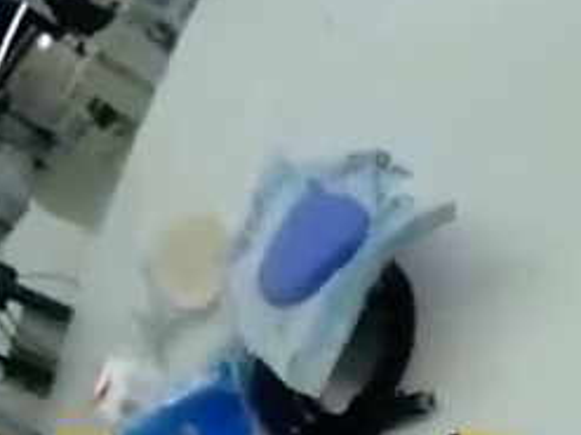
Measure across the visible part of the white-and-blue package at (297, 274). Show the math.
Actual span ≈ 13.8 cm
Opposite edges: (245, 344), (389, 153)
Apparent span = sqrt((389 - 245)^2 + (344 - 153)^2) = 239 px
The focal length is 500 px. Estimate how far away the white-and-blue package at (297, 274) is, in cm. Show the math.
Depth = focal length * actual span / apparent span = 500 * 13.8 / 239 = 28.9 cm
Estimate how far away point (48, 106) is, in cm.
489.7
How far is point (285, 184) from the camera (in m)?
0.371
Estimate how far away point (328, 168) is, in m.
0.341
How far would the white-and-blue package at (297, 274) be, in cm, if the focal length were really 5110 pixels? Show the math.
Depth = focal length * actual span / apparent span = 5110 * 13.8 / 239 = 295.1 cm
